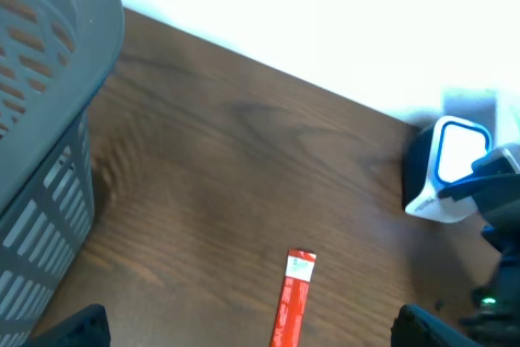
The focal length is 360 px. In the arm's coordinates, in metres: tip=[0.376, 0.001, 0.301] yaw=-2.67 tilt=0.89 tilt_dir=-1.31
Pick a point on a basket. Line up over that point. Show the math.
Basket: at (4, 60)
Going straight down, the gripper lands at: (173, 341)
Error right in the picture ≈ -0.146 m
Error up in the picture ≈ 0.178 m
Picture right, in the arm's axes = (cos(yaw), sin(yaw)) = (cos(-2.67), sin(-2.67)) = (-0.891, -0.454)
Picture up, in the arm's axes = (-sin(yaw), cos(yaw)) = (0.454, -0.891)
Move = error right × picture right + error up × picture up = -0.146 × (-0.891, -0.454) + 0.178 × (0.454, -0.891) = (0.211, -0.092) m
Goal = tip + move = (0.376, 0.001) + (0.211, -0.092) = (0.587, -0.091) m
Distance to move = √(0.211² + (-0.092)²) = 0.230 m
Lined up before the move (within 0.02 m)? 0.230 ≥ 0.02, so no
